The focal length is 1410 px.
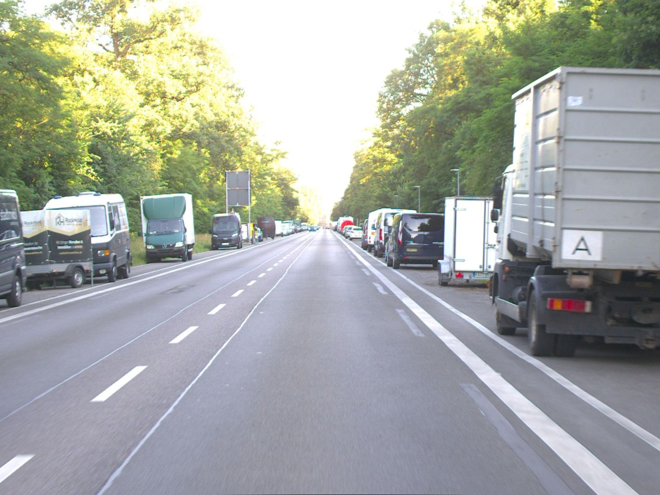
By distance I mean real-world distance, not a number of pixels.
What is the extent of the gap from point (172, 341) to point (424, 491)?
436 inches

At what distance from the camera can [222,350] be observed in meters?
17.6

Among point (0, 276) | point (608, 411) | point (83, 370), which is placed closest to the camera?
point (608, 411)

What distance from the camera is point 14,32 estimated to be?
46.9 m

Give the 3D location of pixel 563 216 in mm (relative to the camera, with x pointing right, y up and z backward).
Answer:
(2449, 324, -14807)

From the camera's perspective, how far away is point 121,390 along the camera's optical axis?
43.4 feet

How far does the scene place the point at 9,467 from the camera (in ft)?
30.0

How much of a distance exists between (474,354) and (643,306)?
7.69 ft

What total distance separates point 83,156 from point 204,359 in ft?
176

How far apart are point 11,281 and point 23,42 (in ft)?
78.9

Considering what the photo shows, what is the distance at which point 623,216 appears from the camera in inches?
567

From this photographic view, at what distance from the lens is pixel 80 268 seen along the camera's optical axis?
1519 inches

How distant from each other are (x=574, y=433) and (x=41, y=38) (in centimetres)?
3912

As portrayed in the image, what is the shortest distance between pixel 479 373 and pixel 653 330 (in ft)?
7.61

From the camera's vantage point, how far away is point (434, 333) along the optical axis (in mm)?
20326

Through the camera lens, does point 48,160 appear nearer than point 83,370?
No

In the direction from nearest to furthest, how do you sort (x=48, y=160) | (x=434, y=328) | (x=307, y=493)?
(x=307, y=493)
(x=434, y=328)
(x=48, y=160)

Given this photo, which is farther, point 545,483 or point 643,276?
point 643,276

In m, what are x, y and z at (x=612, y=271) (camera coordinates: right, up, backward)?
(2.88, -0.24, -14.43)

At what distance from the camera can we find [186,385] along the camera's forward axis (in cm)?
1363

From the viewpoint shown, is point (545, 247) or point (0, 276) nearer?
point (545, 247)

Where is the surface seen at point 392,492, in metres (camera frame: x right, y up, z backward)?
(0.36, -1.42, -8.23)

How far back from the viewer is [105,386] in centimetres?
1367
